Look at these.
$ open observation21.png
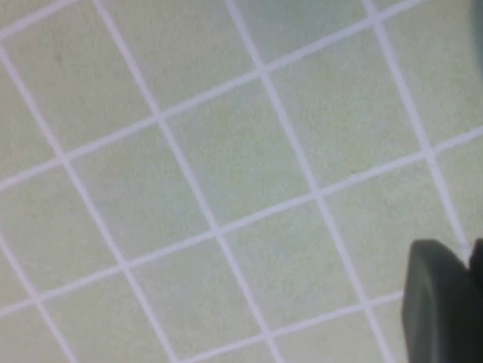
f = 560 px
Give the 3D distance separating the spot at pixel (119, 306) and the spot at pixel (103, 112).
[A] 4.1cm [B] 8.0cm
[B]

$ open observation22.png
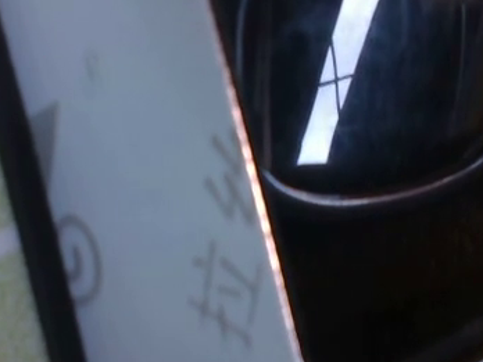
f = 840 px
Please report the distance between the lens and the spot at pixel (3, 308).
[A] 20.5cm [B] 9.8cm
[B]

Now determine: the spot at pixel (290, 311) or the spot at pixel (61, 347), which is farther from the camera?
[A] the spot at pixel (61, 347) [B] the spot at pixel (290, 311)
[A]

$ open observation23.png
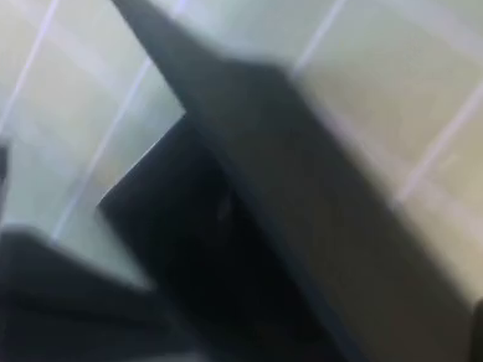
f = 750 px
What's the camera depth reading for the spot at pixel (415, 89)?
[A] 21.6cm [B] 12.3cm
[A]

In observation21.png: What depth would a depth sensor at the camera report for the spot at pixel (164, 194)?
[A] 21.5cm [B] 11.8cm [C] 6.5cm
[A]

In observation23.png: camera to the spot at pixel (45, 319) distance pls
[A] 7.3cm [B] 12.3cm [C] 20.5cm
[C]

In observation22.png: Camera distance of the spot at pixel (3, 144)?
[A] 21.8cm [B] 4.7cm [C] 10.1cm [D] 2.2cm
[C]

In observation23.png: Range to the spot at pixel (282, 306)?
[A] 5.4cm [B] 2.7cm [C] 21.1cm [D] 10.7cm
[C]

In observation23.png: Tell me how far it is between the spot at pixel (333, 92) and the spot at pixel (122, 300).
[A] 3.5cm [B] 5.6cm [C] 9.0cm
[C]

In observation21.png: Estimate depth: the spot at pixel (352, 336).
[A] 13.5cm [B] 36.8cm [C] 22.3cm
[C]

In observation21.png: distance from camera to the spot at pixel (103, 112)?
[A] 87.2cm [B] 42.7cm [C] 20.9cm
[C]

